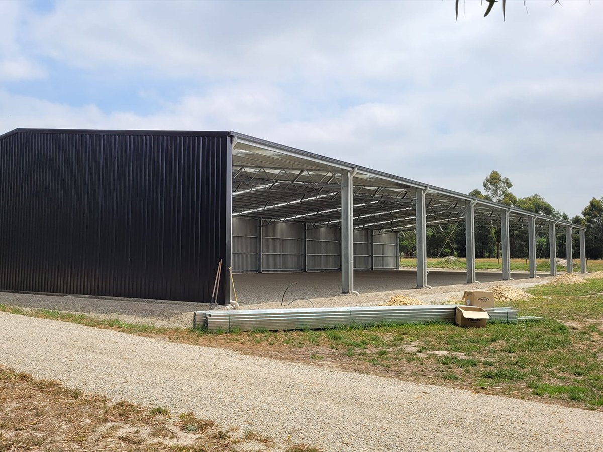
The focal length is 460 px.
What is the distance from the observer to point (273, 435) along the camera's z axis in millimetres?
4527

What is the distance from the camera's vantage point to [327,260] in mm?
51094

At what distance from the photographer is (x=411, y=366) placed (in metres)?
7.64

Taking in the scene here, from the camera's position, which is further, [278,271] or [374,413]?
[278,271]

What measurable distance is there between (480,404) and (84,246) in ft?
53.4

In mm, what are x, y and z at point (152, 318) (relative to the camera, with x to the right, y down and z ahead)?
(-4166, 2592, 12875)

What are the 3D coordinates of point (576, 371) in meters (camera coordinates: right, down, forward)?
(4.33, 2.30, 7.24)

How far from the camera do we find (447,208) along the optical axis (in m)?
34.9

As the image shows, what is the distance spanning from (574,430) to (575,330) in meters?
7.52

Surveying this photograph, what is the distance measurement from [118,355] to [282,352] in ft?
9.63

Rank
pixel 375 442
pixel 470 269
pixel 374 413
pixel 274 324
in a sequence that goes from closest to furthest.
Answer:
pixel 375 442 < pixel 374 413 < pixel 274 324 < pixel 470 269

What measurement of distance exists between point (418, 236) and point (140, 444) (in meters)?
22.2

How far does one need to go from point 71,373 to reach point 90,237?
39.6ft

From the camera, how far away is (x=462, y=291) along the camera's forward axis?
890 inches

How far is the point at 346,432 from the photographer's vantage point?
4.58 metres

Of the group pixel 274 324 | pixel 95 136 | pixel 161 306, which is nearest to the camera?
pixel 274 324

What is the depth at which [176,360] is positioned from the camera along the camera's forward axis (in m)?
7.79

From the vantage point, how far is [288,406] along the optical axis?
5371mm

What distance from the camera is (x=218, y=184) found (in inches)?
608

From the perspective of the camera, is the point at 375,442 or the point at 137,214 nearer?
the point at 375,442

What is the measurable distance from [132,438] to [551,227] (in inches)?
1764

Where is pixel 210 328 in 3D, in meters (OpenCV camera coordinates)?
(-2.14, 2.42, 10.88)
